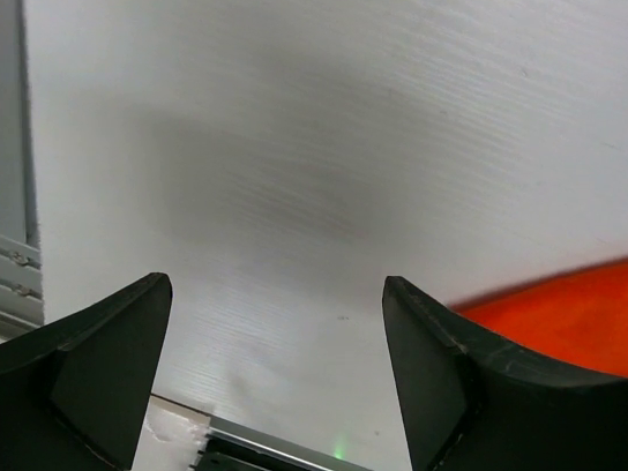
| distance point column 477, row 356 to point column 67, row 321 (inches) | 3.4 |
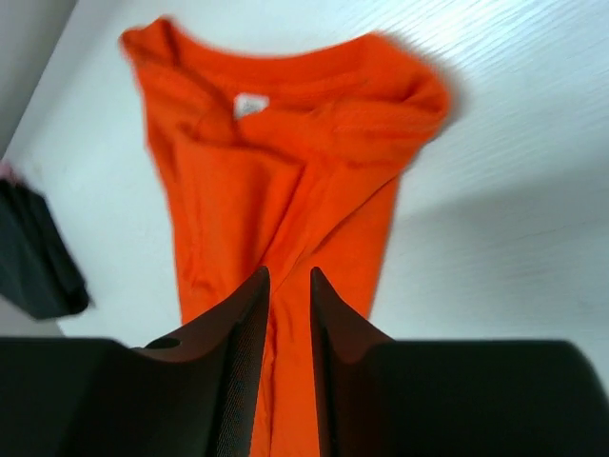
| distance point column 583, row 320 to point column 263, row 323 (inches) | 7.1 |
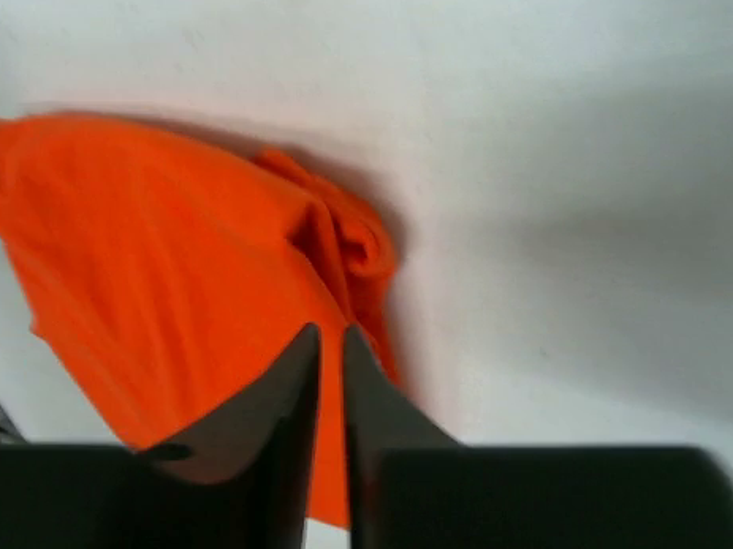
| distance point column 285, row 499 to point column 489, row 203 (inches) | 4.9 |
